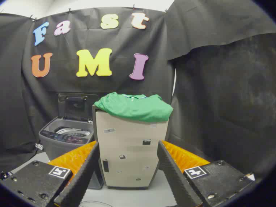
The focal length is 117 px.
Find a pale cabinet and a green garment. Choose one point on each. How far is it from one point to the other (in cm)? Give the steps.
Pale cabinet: at (129, 154), depth ≈ 56.6 cm
Green garment: at (135, 106), depth ≈ 54.5 cm
Gap across the image ≈ 31.2 cm
Depth gap = 56.6 − 54.5 = 2.1 cm
Distance = √(gap across the image² + depth gap²) = √(31.2² + 2.1²) = 31.3 cm
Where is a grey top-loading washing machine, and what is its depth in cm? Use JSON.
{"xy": [66, 139], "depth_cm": 55.2}
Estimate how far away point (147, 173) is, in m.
0.611
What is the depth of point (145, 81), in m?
1.129
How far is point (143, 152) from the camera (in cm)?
56.4
